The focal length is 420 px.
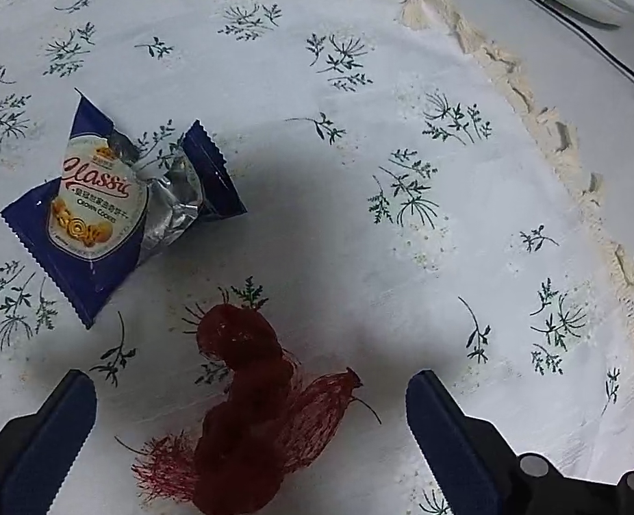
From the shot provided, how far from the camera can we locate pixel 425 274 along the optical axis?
18.6 centimetres

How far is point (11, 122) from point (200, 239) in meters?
0.140

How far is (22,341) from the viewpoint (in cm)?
15.0

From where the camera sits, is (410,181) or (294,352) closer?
(294,352)

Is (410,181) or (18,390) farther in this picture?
(410,181)

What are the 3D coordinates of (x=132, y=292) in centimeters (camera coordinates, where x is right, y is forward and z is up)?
(-7.7, 16.6, -1.5)

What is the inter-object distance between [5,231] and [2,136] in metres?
0.063

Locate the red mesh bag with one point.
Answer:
(251, 426)

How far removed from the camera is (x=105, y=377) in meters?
0.153

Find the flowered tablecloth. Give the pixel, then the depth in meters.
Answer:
(381, 106), 0.214 meters

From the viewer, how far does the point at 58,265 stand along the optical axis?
153 mm

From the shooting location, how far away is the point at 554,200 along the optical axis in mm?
212

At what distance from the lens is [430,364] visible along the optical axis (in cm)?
17.3

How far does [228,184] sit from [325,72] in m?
0.097

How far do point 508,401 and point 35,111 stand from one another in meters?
0.287

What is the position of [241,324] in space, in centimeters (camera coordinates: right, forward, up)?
(-2.5, 13.9, -2.2)

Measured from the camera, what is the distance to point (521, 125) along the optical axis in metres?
0.226

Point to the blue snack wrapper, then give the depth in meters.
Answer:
[114, 201], 0.161 meters

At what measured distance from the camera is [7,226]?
0.544 feet

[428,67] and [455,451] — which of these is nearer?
[455,451]
